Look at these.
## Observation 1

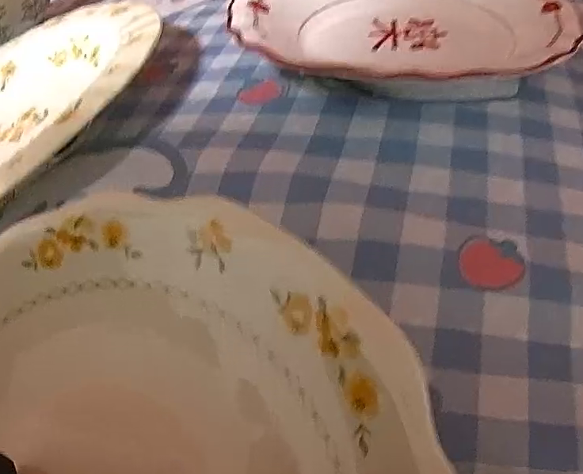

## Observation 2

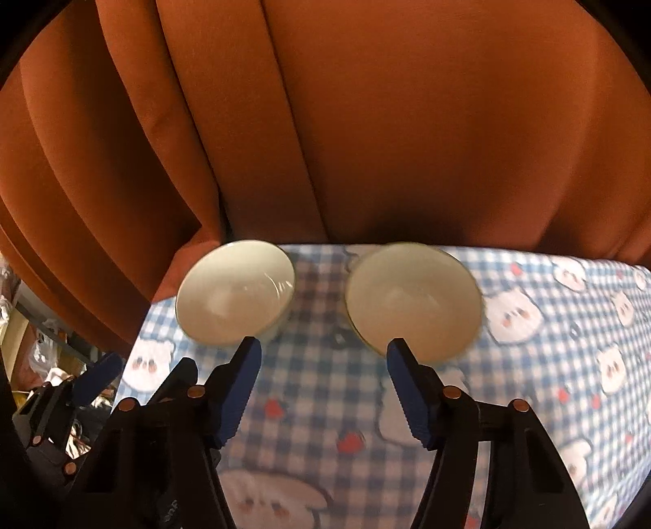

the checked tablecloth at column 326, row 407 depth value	21.8 cm
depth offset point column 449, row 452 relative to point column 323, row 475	-12.8 cm
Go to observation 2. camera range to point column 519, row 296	26.2 cm
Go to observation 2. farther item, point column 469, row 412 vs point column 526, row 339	point column 526, row 339
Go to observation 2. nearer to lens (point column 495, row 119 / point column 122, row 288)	point column 495, row 119
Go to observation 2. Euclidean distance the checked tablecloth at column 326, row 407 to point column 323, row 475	6.9 cm
